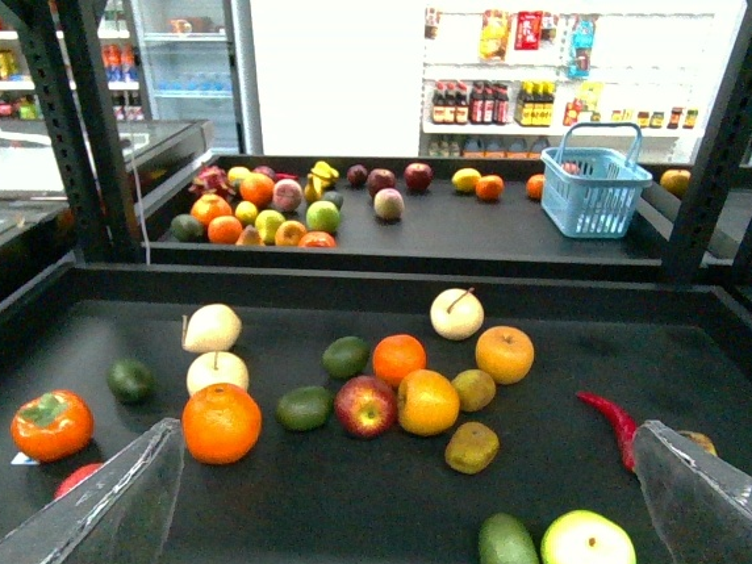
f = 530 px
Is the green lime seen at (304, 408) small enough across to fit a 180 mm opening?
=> Yes.
